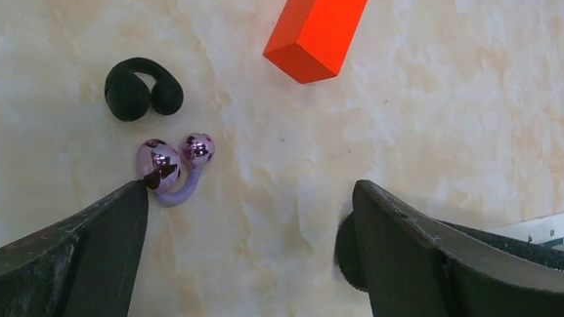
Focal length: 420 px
The small glossy purple earbud at (x=158, y=159) and the C-shaped matte black bud at (x=130, y=99) sit about 2 cm from each other.
Relative to the camera, the C-shaped matte black bud sits at a depth of 14 cm.
